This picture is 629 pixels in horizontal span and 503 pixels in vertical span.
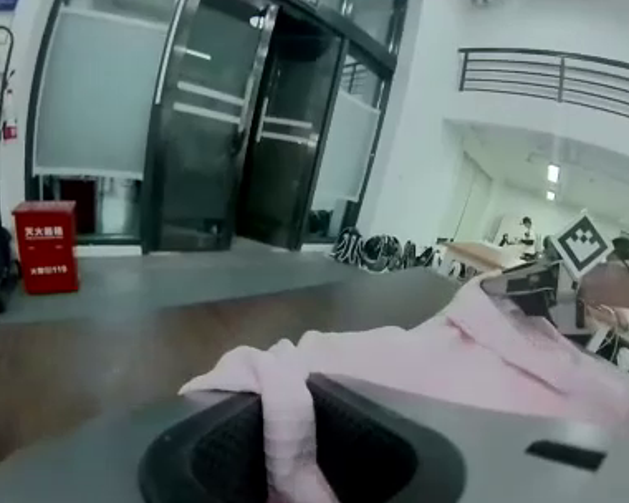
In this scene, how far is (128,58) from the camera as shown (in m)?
1.279

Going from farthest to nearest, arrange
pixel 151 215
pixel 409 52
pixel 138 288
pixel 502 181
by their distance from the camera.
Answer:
pixel 502 181 → pixel 409 52 → pixel 151 215 → pixel 138 288

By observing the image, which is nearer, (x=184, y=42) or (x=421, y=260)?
(x=184, y=42)

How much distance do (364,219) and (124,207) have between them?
9.041 ft

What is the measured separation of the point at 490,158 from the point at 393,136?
366.4 cm

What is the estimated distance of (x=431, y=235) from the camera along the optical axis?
449.8 cm

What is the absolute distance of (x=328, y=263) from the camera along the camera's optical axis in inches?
111.64

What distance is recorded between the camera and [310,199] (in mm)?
2783

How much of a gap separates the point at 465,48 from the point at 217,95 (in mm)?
4019

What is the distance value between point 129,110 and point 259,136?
1140 mm

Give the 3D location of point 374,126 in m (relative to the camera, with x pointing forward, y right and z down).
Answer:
(3.075, 0.812, -1.642)

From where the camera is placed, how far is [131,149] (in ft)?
5.156

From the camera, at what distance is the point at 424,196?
12.619ft

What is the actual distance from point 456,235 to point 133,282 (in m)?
6.344

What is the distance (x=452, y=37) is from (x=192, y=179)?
4.282 m

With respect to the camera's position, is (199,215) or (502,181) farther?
(502,181)

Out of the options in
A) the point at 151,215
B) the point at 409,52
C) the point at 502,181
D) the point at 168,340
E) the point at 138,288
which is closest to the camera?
the point at 168,340

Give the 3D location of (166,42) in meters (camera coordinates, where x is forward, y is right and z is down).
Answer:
(1.348, -1.074, -1.575)

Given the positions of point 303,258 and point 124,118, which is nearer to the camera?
point 124,118

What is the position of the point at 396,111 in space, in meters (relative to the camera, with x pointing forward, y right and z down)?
(2.876, 1.056, -1.762)

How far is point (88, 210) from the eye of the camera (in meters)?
1.563

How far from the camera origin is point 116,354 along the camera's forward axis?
0.536ft

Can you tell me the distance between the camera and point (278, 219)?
8.860 ft
